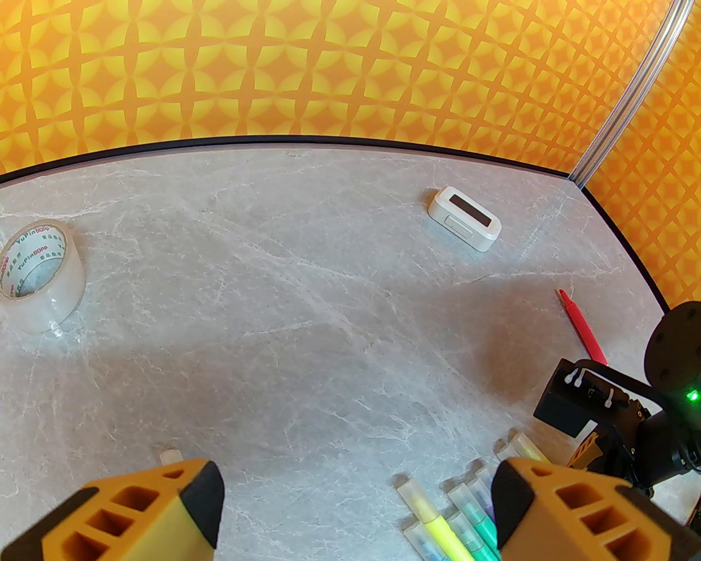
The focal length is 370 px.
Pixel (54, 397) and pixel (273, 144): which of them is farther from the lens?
pixel (273, 144)
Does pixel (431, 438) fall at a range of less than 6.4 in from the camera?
no
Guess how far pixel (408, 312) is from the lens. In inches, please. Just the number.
13
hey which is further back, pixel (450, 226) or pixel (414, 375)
pixel (450, 226)
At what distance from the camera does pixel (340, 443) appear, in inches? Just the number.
10
